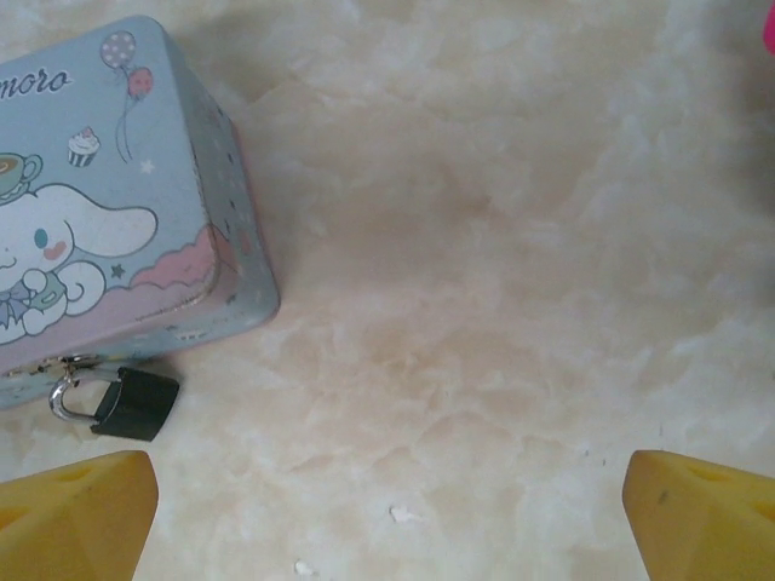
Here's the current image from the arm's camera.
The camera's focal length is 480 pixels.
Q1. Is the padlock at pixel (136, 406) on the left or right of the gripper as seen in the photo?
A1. I'm going with left.

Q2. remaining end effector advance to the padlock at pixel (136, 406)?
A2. 10.8 centimeters along the approach axis.

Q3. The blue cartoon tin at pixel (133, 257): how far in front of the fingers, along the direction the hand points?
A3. 9.7 centimeters from the fingertips.

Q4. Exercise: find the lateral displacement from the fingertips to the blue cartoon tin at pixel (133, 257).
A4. It comes to 9.5 centimeters left.

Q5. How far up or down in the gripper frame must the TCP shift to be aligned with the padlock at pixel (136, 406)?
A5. It's 7.0 centimeters down in the gripper's frame.

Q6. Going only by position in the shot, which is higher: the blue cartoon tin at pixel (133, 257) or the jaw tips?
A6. In the shot, the blue cartoon tin at pixel (133, 257) appears higher than the jaw tips.

